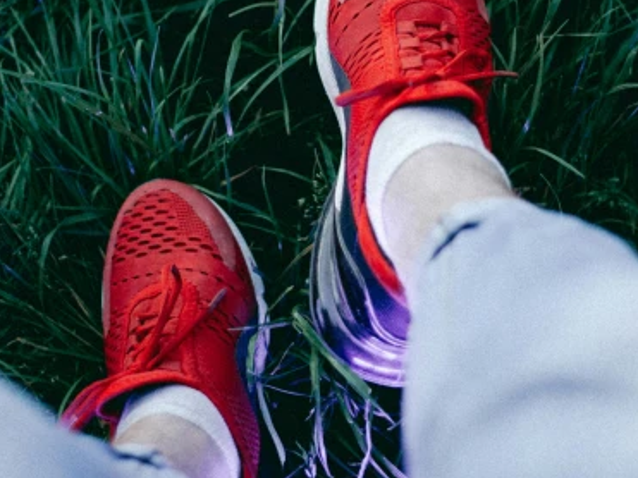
Operator: What's the physical length of the shoelace bow at (153, 334)?
(1) 11.9 centimetres
(2) 7.8 centimetres
(3) 5.1 centimetres
Robot: 1
Operator: In the actual world, the shoelace bow at (153, 334) is how far from the red sneaker at (372, 74)?
(1) 8.6 centimetres
(2) 18.2 centimetres
(3) 82.4 centimetres
(4) 38.8 centimetres
Robot: 2
